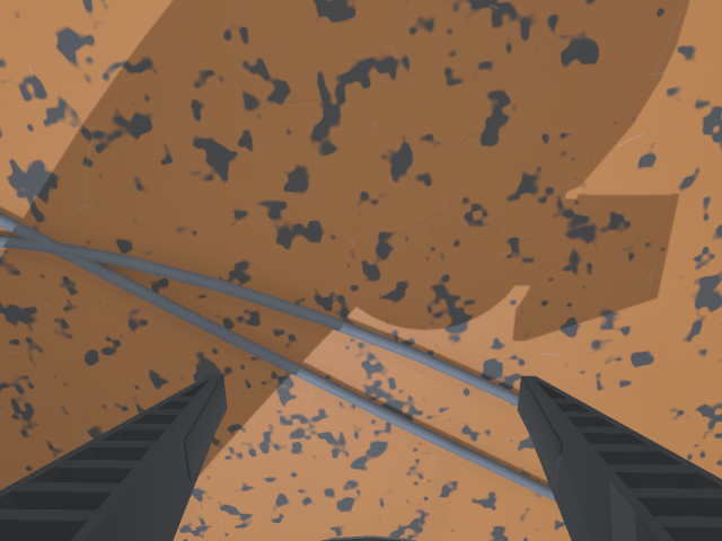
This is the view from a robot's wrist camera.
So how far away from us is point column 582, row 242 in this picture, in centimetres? ~14.6 centimetres
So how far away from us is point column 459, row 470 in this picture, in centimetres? ~17.7 centimetres
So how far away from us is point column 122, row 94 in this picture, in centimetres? ~13.6 centimetres
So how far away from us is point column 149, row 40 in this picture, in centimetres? ~13.1 centimetres
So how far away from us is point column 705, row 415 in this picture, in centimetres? ~16.6 centimetres
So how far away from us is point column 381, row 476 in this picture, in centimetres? ~17.9 centimetres
